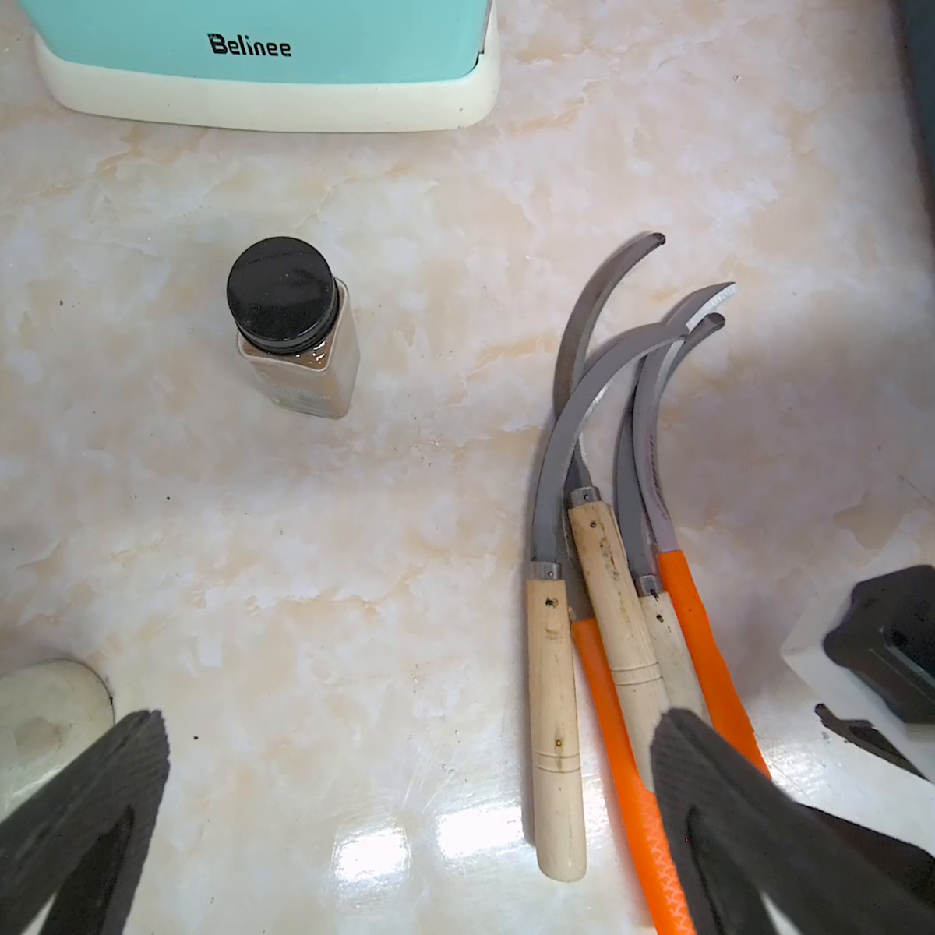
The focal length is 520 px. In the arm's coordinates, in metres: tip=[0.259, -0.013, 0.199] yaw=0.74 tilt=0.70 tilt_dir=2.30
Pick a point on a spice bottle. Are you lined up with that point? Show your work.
Spice bottle: at (285, 294)
Going straight down, the gripper lands at: (400, 634)
Gap right in the image ≈ -0.045 m
Gap up in the image ≈ 0.128 m
Image right, in the arm's axes = (cos(yaw), sin(yaw)) = (cos(0.74), sin(0.74)) = (0.738, 0.674)
Image up, in the arm's axes = (-sin(yaw), cos(yaw)) = (-0.674, 0.738)
Move = gap right × image right + gap up × image up = -0.045 × (0.738, 0.674) + 0.128 × (-0.674, 0.738) = (-0.119, 0.064) m
Goal = tip + move = (0.259, -0.013) + (-0.119, 0.064) = (0.140, 0.051) m
Length of the move = √((-0.119)² + 0.064²) = 0.135 m
Lined up (within 0.02 m)? 0.135 ≥ 0.02, so no
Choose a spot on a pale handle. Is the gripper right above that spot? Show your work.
Pale handle: at (550, 647)
Going straight down, the gripper lands at: (400, 634)
Gap right in the image ≈ 0.075 m
Gap up in the image ≈ -0.004 m
Image right, in the arm's axes = (cos(yaw), sin(yaw)) = (cos(0.74), sin(0.74)) = (0.738, 0.674)
Image up, in the arm's axes = (-sin(yaw), cos(yaw)) = (-0.674, 0.738)
Move = gap right × image right + gap up × image up = 0.075 × (0.738, 0.674) + (-0.004) × (-0.674, 0.738) = (0.058, 0.048) m
Goal = tip + move = (0.259, -0.013) + (0.058, 0.048) = (0.317, 0.035) m
Length of the move = √(0.058² + 0.048²) = 0.075 m
Lined up (within 0.02 m)? 0.075 ≥ 0.02, so no
